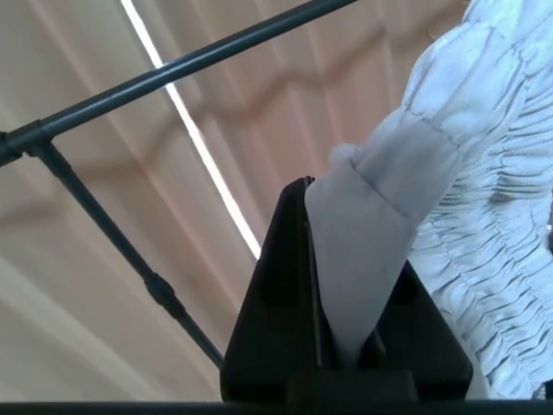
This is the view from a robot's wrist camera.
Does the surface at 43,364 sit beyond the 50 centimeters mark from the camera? yes
